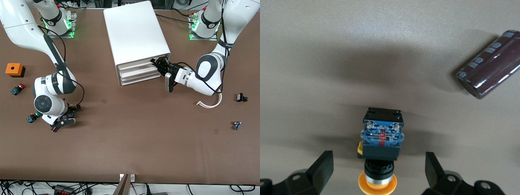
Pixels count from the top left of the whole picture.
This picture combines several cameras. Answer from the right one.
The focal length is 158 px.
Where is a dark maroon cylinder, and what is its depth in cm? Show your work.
Position in the image: (489, 63)
Edges: (483, 49), (507, 78)
Size in pixels = √((507 − 483)² + (78 − 49)²) = 38 px
True size ≈ 2.9 cm
Distance = focal length × true size ÷ size in pixels = 158 × 2.9 ÷ 38 = 12.1 cm
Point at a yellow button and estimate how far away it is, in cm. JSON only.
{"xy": [380, 152], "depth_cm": 13.9}
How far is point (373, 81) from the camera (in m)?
0.148
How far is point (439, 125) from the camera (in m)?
0.162
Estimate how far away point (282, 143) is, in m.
0.167
